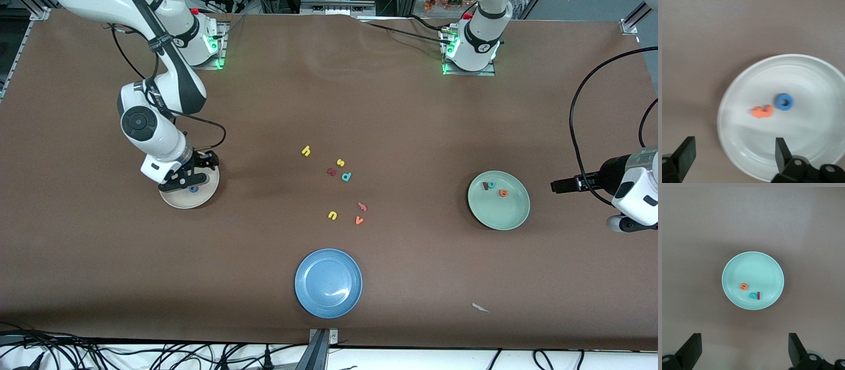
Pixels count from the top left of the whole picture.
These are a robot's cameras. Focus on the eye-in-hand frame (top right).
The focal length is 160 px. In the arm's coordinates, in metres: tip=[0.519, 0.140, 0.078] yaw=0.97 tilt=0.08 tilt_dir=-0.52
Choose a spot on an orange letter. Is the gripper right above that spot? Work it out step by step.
Orange letter: pixel (761, 112)
Spot straight below the gripper: (739, 115)
Offset right in the image ≈ 0.033 m
Offset up in the image ≈ 0.005 m
Image right, in the arm's axes = (cos(yaw), sin(yaw)) = (cos(0.97), sin(0.97)) = (0.565, 0.825)
Image up, in the arm's axes = (-sin(yaw), cos(yaw)) = (-0.825, 0.565)
Move = offset right · image right + offset up · image up = 0.033 · (0.565, 0.825) + 0.005 · (-0.825, 0.565) = (0.015, 0.030) m
Goal = tip + move = (0.519, 0.140) + (0.015, 0.030) = (0.534, 0.170) m
Distance to move = √(0.015² + 0.030²) = 0.034 m
Lined up (within 0.02 m)? 0.034 ≥ 0.02, so no
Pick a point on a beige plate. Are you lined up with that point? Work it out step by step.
Beige plate: pixel (820, 80)
Spot straight below the gripper: (739, 115)
Offset right in the image ≈ 0.117 m
Offset up in the image ≈ 0.052 m
Image right, in the arm's axes = (cos(yaw), sin(yaw)) = (cos(0.97), sin(0.97)) = (0.565, 0.825)
Image up, in the arm's axes = (-sin(yaw), cos(yaw)) = (-0.825, 0.565)
Move = offset right · image right + offset up · image up = 0.117 · (0.565, 0.825) + 0.052 · (-0.825, 0.565) = (0.023, 0.126) m
Goal = tip + move = (0.519, 0.140) + (0.023, 0.126) = (0.542, 0.266) m
Distance to move = √(0.023² + 0.126²) = 0.128 m
Lined up (within 0.02 m)? 0.128 ≥ 0.02, so no
